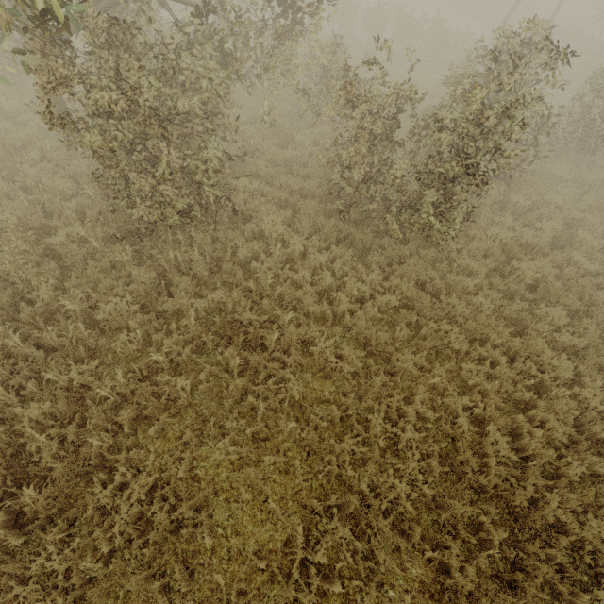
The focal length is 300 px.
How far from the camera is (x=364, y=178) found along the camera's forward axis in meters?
7.04

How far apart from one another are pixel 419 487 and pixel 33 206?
9.44 m

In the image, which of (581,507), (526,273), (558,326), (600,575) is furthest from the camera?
(526,273)

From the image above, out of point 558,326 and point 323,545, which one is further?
point 558,326

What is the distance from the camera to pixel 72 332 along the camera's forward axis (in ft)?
15.5

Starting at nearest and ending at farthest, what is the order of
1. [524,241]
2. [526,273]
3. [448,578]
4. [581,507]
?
1. [448,578]
2. [581,507]
3. [526,273]
4. [524,241]

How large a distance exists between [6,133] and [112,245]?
20.2 ft

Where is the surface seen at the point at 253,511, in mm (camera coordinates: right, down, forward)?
(-680, 2939, 4227)

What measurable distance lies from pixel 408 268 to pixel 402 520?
4.76 meters

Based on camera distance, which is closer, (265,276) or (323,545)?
(323,545)

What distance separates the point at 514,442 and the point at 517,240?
5920 millimetres

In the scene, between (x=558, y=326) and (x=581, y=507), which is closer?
(x=581, y=507)

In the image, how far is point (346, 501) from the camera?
4.15m

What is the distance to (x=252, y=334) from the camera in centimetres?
523

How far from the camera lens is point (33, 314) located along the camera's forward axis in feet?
17.3

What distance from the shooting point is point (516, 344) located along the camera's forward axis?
239 inches

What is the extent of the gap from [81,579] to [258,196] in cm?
760

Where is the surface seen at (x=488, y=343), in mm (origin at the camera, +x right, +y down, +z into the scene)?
(3689, 812, 5977)

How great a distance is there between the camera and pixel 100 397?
192 inches

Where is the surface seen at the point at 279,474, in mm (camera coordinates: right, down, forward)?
(-333, 2589, 4539)

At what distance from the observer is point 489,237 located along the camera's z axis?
330 inches

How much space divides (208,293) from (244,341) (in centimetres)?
118

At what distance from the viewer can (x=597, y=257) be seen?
8641mm
